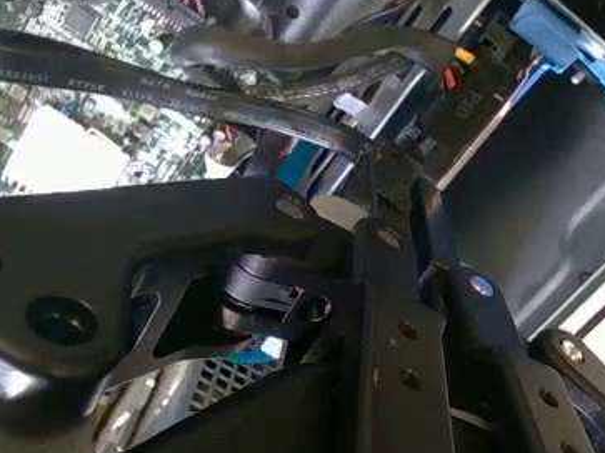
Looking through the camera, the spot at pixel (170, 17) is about 28.4 centimetres away.
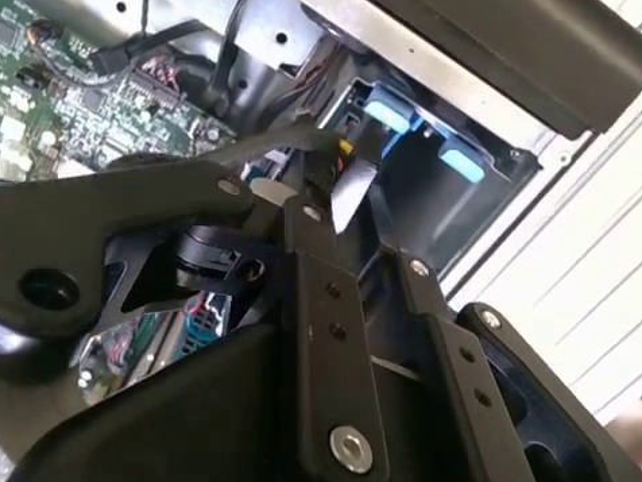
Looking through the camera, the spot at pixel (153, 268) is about 10.1 centimetres away.
